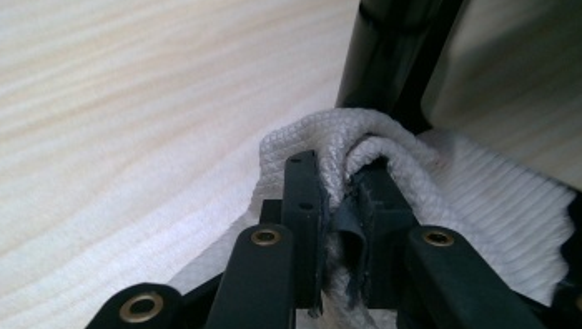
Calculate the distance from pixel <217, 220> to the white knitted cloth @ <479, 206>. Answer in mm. 92 millimetres
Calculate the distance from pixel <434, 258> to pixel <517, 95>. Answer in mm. 130 millimetres
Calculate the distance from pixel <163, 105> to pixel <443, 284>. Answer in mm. 134 millimetres
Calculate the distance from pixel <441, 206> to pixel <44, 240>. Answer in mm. 133 millimetres
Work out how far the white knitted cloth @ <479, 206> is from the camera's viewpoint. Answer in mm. 120 millimetres
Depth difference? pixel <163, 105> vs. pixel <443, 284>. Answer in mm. 99 millimetres
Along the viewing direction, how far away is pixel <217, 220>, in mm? 131 millimetres
